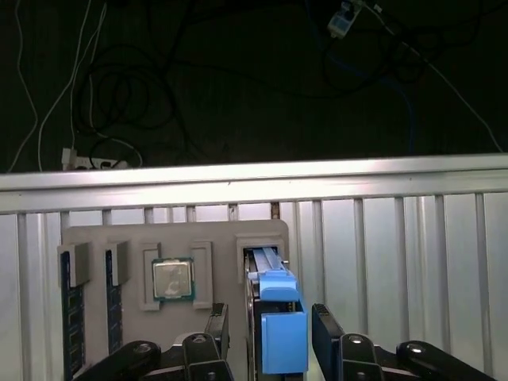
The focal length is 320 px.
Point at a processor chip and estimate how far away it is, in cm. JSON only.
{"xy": [173, 285], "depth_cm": 27.6}
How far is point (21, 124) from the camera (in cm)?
113.4
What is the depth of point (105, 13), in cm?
113.7
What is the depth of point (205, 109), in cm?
113.3
